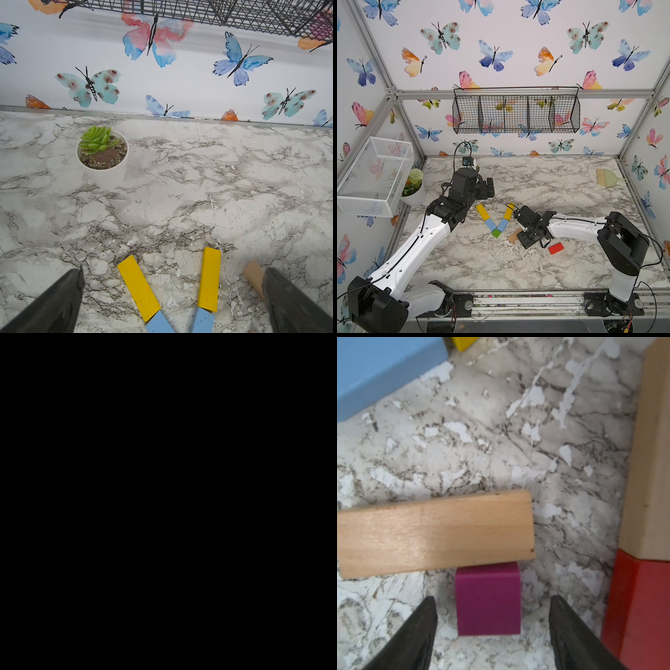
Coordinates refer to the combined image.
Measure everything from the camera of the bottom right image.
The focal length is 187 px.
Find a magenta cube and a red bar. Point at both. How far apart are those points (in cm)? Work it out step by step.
Magenta cube: pixel (488, 613), depth ≈ 8.8 cm
Red bar: pixel (646, 607), depth ≈ 8.7 cm
Difference in the image plane ≈ 7.4 cm
Depth difference = 8.8 - 8.7 = 0.1 cm
Straight-line distance = √(difference in the image plane² + depth difference²) = √(7.4² + 0.1²) = 7.4 cm
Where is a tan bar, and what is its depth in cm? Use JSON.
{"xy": [432, 533], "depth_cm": 8.2}
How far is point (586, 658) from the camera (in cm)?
6.3
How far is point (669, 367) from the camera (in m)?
0.07
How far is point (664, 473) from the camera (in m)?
0.08
